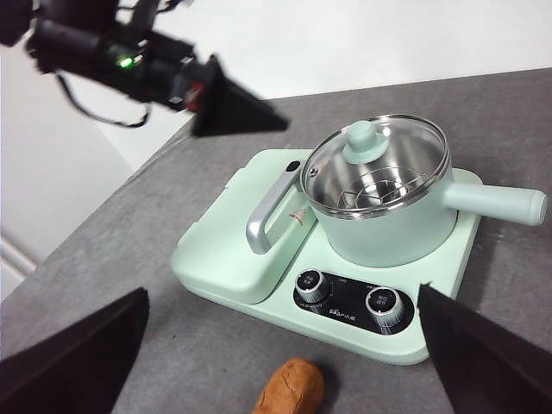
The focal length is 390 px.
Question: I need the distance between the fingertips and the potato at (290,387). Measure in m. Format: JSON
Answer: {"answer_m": 0.292}

